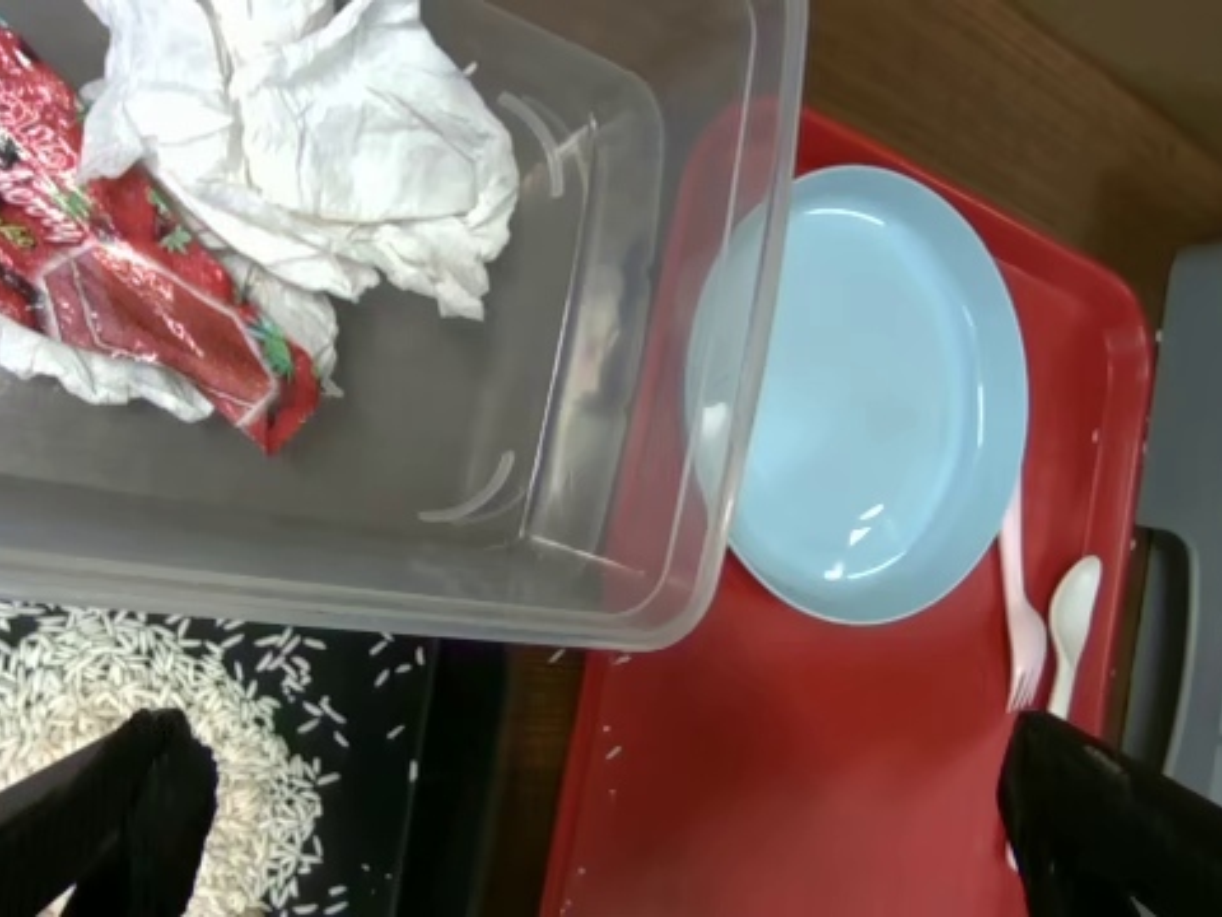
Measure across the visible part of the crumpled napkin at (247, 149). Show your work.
Actual size ≈ 11.1 cm
Edge pixels: (86, 142), (513, 162)
Apparent size = √((513 - 86)² + (162 - 142)²) = 427 px
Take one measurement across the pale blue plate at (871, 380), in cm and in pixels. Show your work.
Actual size ≈ 17.9 cm
Edge pixels: (883, 622), (956, 213)
Apparent size = √((956 - 883)² + (622 - 213)²) = 415 px
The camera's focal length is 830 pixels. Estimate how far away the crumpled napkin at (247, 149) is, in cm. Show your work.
Distance from the camera = focal length × actual size / apparent size = 830 × 11.1 / 427 = 21.6 cm
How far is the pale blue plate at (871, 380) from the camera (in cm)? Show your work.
Distance from the camera = focal length × actual size / apparent size = 830 × 17.9 / 415 = 35.8 cm
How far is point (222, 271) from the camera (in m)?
0.214
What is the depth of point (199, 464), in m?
0.238
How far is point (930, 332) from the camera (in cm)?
37.3
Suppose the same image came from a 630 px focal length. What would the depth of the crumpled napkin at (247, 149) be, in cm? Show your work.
Distance from the camera = focal length × actual size / apparent size = 630 × 11.1 / 427 = 16.4 cm
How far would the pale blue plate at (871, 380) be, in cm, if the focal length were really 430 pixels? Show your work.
Distance from the camera = focal length × actual size / apparent size = 430 × 17.9 / 415 = 18.5 cm
